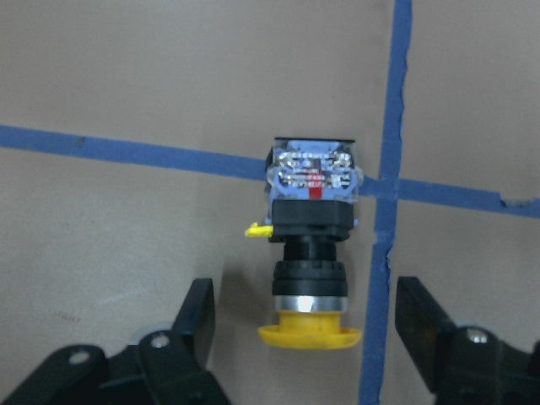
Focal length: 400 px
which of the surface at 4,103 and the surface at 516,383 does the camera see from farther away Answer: the surface at 4,103
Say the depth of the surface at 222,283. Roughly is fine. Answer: ~17 centimetres
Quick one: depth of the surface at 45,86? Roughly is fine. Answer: ~18 centimetres
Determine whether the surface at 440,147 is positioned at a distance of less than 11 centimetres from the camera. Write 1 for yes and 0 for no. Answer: 0
